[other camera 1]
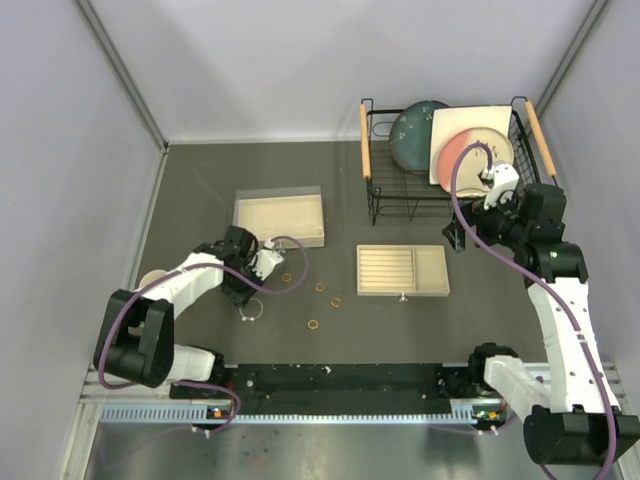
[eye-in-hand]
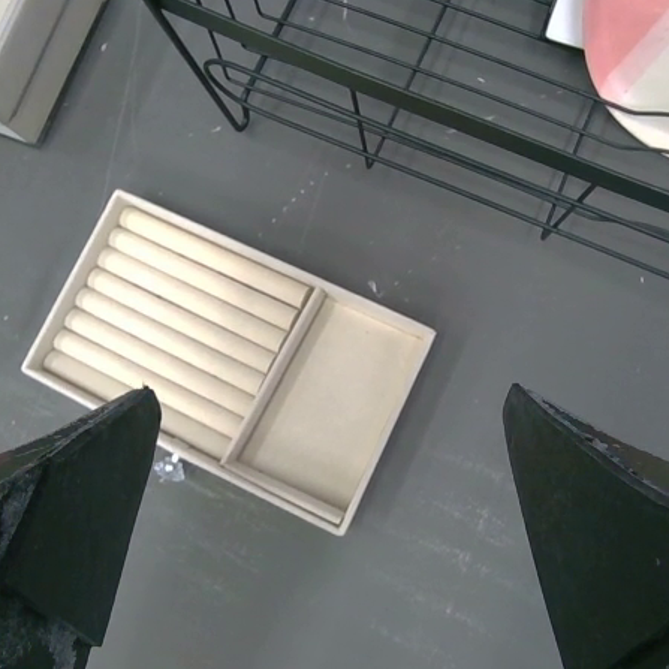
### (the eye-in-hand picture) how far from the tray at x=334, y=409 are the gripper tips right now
0.226 metres.

